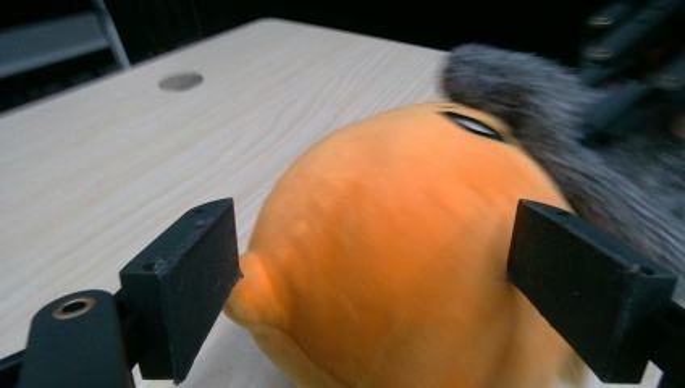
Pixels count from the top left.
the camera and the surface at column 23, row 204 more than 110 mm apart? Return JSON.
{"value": true}

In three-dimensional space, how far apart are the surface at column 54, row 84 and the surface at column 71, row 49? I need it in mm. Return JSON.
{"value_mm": 194}

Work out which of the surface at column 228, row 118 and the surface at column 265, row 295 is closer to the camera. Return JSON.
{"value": "surface at column 265, row 295"}

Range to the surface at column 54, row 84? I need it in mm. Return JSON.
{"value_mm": 1677}

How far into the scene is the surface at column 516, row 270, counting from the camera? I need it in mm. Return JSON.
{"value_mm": 89}

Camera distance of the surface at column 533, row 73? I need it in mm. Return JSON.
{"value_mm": 146}

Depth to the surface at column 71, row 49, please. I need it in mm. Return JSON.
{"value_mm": 1653}

